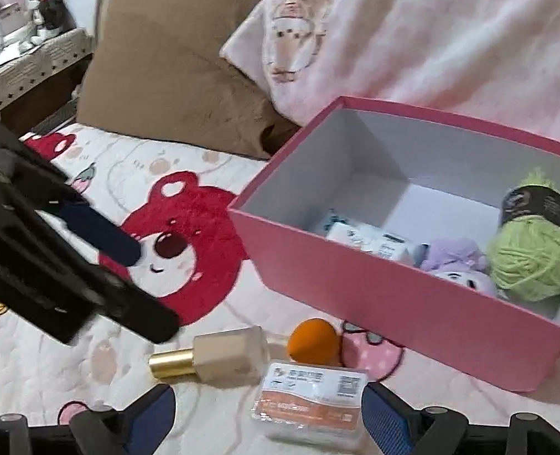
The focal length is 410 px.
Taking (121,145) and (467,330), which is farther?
(121,145)

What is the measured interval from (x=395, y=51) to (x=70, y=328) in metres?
0.42

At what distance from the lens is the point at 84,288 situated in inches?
4.78

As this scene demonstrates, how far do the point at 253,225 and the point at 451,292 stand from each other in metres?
0.17

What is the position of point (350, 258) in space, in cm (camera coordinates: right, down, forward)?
(5.0, 2.2, 29.1)

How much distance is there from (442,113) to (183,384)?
362 millimetres

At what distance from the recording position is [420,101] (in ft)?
1.38

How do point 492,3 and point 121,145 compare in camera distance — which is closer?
point 492,3

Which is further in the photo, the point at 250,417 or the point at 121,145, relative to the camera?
the point at 121,145

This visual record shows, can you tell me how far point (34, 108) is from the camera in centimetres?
130.5

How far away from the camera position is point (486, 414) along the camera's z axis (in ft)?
0.87

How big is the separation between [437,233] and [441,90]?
0.15m

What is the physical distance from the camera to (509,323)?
0.23 m

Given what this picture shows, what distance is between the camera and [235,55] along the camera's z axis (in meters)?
0.54

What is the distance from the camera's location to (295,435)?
282 mm

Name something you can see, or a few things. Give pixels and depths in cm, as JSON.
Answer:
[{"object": "card box", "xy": [309, 405], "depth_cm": 28.1}]

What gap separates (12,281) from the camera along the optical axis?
106 millimetres

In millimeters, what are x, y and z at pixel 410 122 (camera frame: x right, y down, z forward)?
(136, -115, 412)
